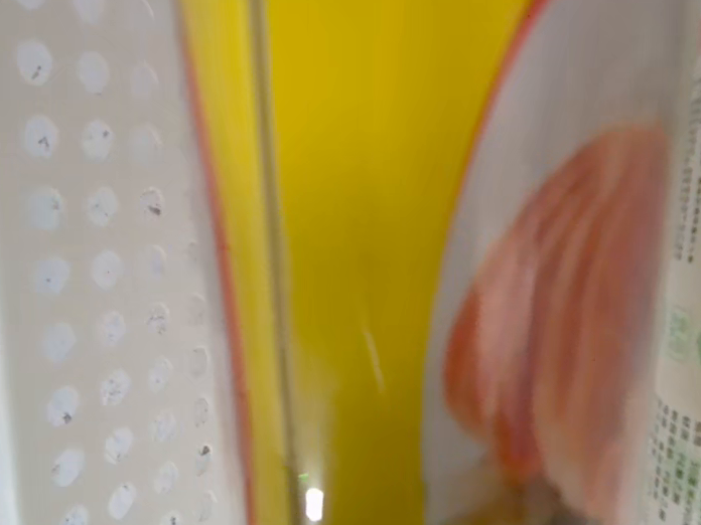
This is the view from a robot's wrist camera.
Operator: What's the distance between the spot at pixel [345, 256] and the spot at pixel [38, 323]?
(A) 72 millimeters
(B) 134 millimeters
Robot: (B) 134 millimeters
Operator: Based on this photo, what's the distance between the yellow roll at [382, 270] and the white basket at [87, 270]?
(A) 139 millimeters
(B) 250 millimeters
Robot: (A) 139 millimeters
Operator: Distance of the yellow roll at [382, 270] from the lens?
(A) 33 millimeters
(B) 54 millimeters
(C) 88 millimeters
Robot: (B) 54 millimeters
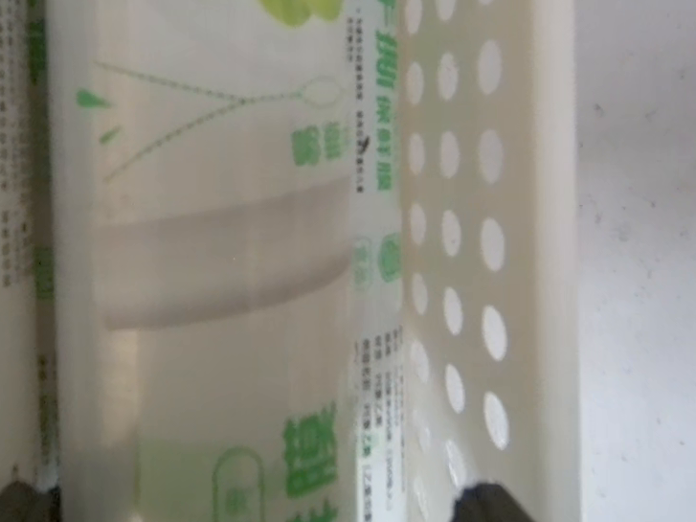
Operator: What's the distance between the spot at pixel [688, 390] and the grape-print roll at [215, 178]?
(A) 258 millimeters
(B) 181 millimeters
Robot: (B) 181 millimeters
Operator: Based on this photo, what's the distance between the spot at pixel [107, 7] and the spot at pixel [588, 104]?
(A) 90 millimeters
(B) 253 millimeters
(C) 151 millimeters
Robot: (C) 151 millimeters
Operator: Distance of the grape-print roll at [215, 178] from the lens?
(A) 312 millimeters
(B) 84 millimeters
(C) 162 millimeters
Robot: (B) 84 millimeters
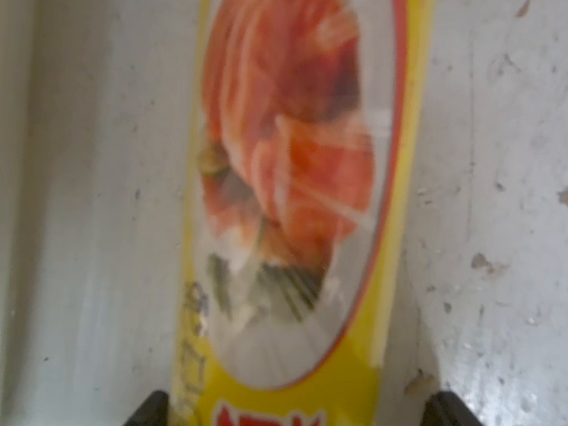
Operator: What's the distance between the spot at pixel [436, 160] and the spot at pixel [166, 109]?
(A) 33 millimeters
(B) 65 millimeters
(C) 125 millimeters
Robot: (B) 65 millimeters
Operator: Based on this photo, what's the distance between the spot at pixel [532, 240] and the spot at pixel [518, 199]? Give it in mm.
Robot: 10 millimeters
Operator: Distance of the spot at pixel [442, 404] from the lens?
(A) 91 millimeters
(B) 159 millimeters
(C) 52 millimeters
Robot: (A) 91 millimeters
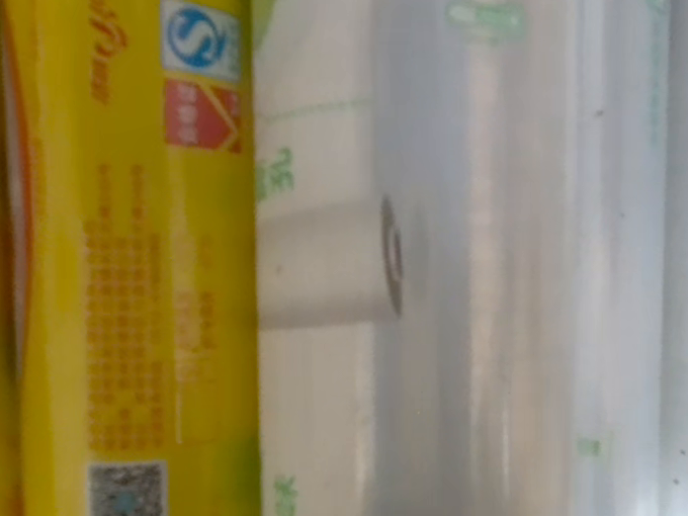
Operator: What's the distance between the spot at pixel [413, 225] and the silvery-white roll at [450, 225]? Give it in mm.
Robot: 5 millimeters
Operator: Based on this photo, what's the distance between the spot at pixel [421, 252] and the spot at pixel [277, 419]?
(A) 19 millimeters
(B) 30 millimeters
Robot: (B) 30 millimeters
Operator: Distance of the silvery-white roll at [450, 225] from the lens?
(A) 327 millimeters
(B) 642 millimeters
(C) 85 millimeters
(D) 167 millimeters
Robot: (C) 85 millimeters
